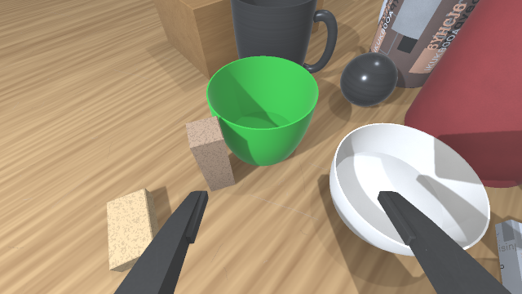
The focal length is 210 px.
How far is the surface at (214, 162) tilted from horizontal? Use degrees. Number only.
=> 90
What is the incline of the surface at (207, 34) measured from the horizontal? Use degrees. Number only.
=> 90
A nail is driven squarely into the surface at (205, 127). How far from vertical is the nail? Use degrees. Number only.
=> 0
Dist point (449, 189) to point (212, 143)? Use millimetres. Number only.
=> 188
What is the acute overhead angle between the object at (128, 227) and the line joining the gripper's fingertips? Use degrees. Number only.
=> 64
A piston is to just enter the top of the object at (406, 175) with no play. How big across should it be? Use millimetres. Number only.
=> 98
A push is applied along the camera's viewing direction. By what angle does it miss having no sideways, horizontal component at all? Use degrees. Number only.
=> 36
